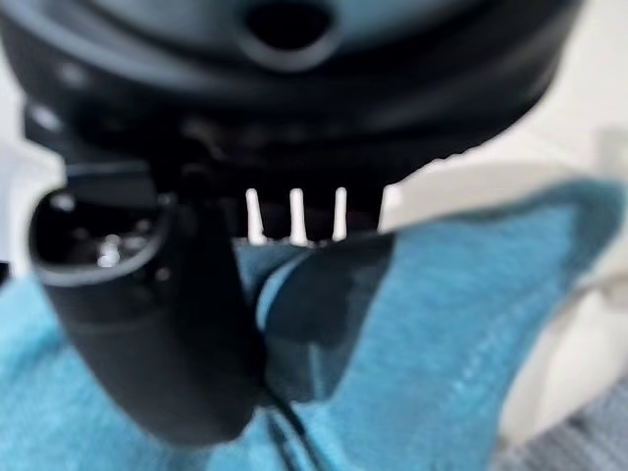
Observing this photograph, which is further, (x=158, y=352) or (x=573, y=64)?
(x=573, y=64)

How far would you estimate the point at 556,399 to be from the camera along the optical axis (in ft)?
0.582

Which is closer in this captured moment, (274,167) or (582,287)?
(274,167)

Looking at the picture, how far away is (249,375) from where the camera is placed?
0.298 feet

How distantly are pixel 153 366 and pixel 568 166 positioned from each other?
8.28 inches

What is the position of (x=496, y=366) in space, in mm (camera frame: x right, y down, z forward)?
(75, 50, 121)

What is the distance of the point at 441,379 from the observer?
11.6cm

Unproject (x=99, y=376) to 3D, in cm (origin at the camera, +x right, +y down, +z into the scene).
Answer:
(-5.2, 3.2, 7.2)

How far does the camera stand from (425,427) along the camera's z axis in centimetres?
11.6

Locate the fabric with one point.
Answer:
(470, 334)

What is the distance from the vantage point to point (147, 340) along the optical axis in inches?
2.45

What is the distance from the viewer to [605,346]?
0.531 feet

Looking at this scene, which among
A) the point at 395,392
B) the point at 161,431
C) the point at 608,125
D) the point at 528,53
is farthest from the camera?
the point at 608,125

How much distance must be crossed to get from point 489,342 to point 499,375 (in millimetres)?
16

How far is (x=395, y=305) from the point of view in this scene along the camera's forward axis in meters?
0.119

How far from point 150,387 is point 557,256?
0.146 metres

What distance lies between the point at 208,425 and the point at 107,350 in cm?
3.8

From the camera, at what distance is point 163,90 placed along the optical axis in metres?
0.048
